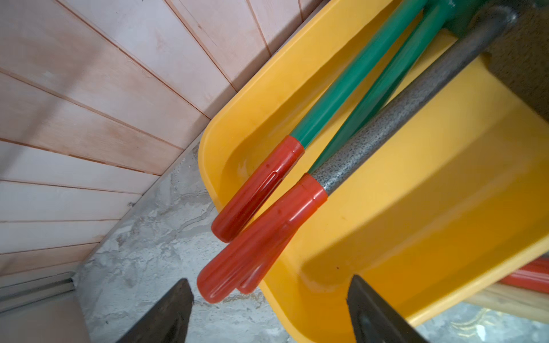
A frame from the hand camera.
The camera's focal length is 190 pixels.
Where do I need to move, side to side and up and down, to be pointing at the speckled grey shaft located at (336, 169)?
5.1 cm right, 2.5 cm up

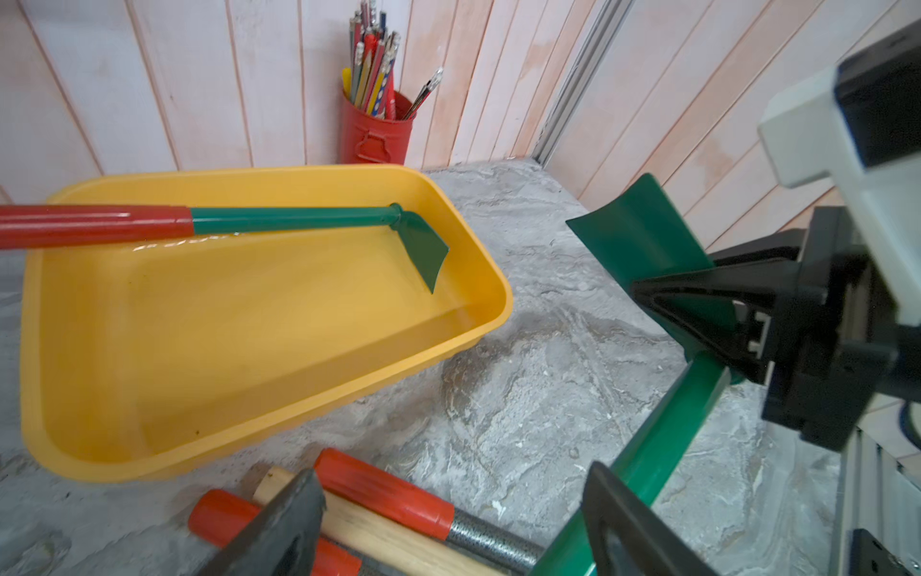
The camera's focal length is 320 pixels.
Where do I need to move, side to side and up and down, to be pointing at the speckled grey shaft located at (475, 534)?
1.7 cm right, 17.3 cm down

